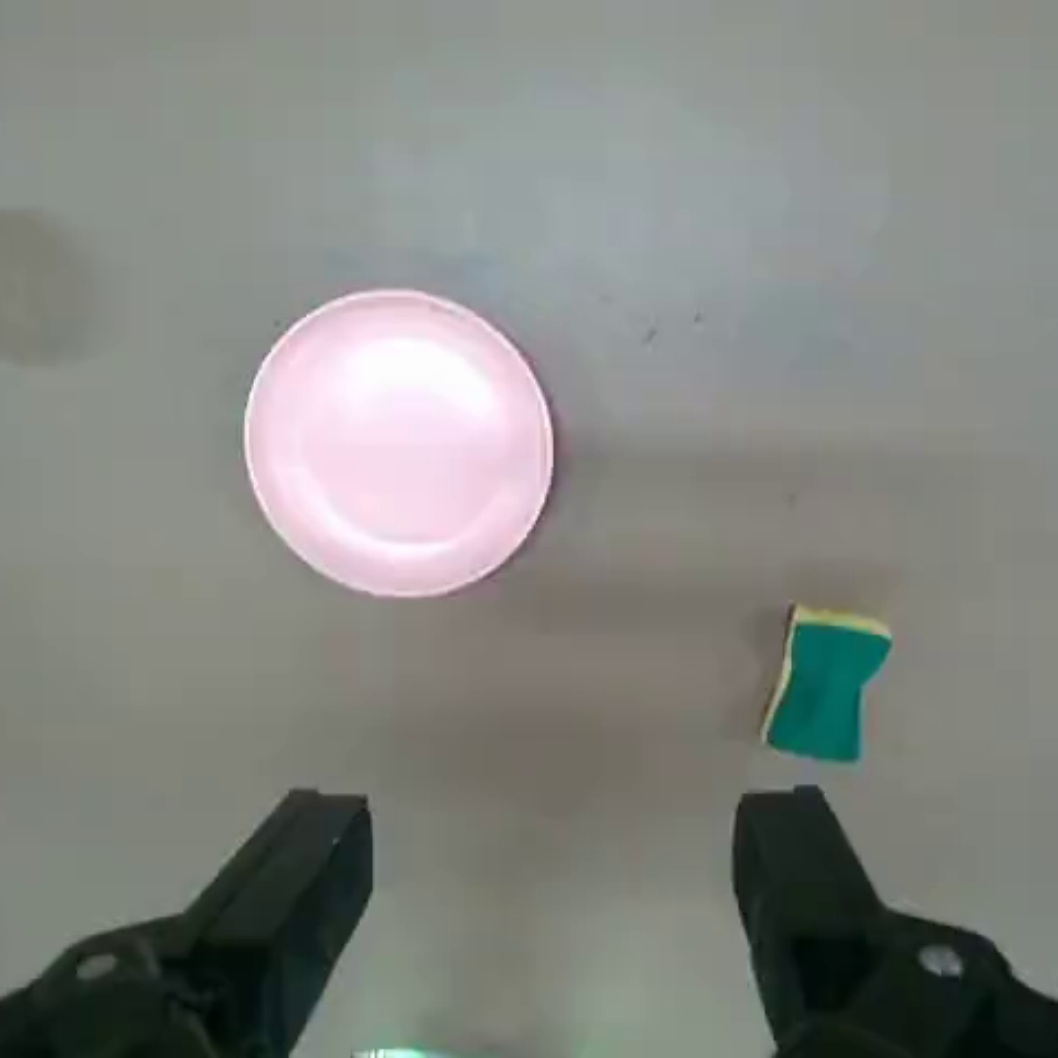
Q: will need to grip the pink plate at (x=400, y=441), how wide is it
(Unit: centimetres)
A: Looks like 20.1 cm.
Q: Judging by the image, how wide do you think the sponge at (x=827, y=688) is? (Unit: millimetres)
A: Maybe 60 mm.
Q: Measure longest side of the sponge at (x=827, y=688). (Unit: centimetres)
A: It comes to about 10.5 cm.
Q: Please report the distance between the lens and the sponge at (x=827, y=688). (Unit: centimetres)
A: Roughly 59.1 cm.
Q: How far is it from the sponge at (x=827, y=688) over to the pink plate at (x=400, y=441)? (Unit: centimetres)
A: The distance is about 33.7 cm.
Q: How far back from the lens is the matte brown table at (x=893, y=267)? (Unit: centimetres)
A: 54.7 cm.
